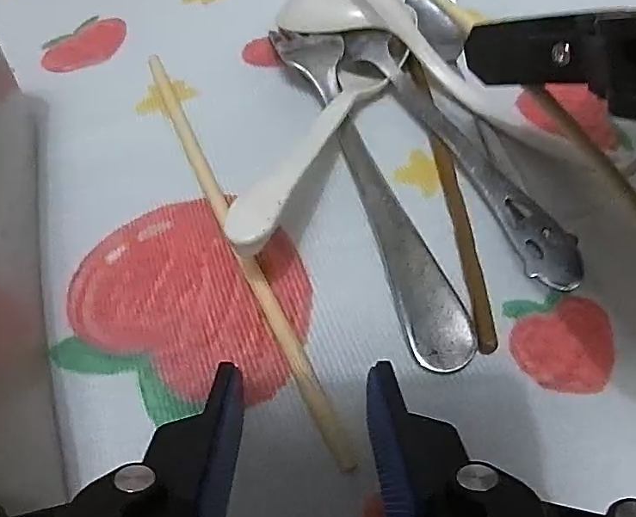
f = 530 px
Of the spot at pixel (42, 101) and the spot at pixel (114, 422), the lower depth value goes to the spot at pixel (114, 422).
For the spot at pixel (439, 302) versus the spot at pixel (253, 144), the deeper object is the spot at pixel (253, 144).
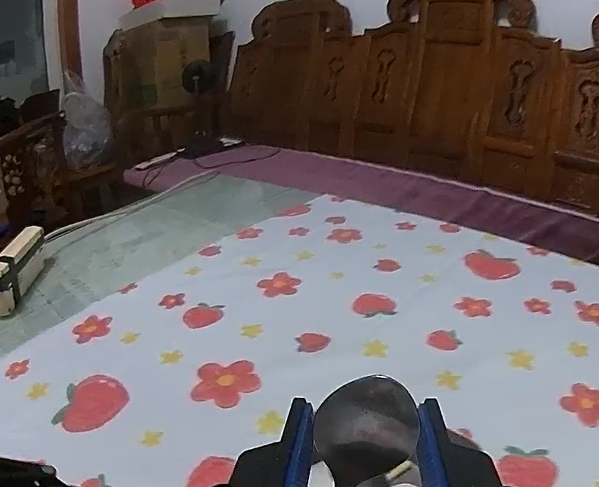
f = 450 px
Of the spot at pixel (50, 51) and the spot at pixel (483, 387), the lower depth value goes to the spot at pixel (483, 387).
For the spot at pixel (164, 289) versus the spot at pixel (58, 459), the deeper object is the spot at pixel (164, 289).
